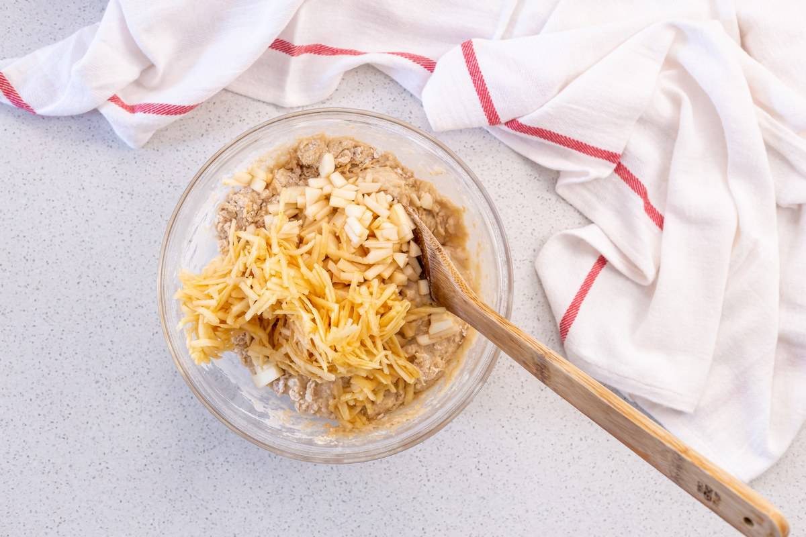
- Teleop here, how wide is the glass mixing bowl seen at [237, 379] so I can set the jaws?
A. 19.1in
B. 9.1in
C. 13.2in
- B
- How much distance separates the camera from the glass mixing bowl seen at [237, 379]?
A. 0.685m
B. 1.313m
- A
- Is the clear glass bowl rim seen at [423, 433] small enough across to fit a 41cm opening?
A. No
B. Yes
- B
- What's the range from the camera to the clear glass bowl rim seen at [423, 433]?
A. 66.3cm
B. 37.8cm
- A
